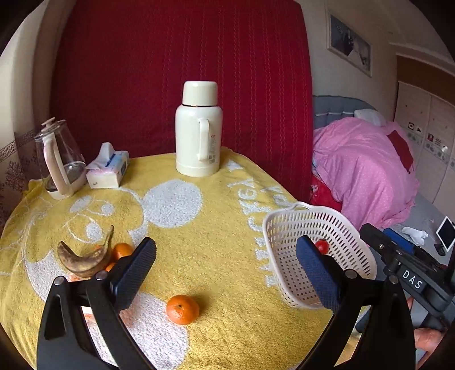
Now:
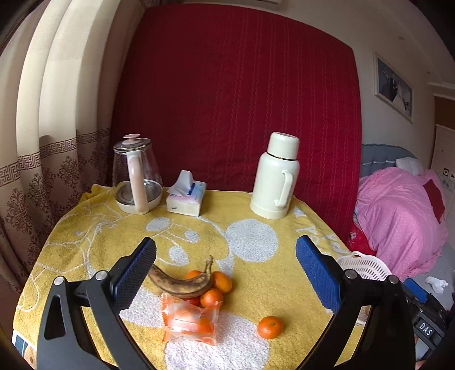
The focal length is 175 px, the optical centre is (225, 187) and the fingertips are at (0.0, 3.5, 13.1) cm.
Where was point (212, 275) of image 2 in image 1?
[111, 248]
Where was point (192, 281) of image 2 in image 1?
[89, 256]
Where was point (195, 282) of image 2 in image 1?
[92, 257]
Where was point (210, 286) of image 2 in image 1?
[108, 260]
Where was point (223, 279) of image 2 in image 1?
[125, 251]
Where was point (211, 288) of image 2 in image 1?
[111, 262]
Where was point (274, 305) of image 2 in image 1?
[192, 280]
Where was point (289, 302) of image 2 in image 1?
[213, 274]
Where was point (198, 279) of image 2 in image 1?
[95, 253]
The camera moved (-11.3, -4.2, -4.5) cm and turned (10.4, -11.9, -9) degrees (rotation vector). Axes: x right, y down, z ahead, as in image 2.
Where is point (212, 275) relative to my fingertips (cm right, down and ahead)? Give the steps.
Same point in image 1: (111, 248)
Lens distortion: too large to triangulate
Estimated depth ~ 25.7 cm
Right of the camera ~ -2.2 cm
Down from the camera ~ 14.2 cm
From the fingertips = (right, down, depth) - fingertips = (-2.2, 14.2, 25.7) - (0.0, 3.5, 13.1) = (-2.2, 10.7, 12.6) cm
Between the fingers? no
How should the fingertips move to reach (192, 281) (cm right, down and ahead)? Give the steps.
Same point in image 1: (89, 256)
Lens distortion: too large to triangulate
Estimated depth ~ 23.5 cm
Right of the camera ~ -5.0 cm
Down from the camera ~ 14.2 cm
From the fingertips = (right, down, depth) - fingertips = (-5.0, 14.2, 23.5) - (0.0, 3.5, 13.1) = (-5.0, 10.7, 10.4) cm
Between the fingers? no
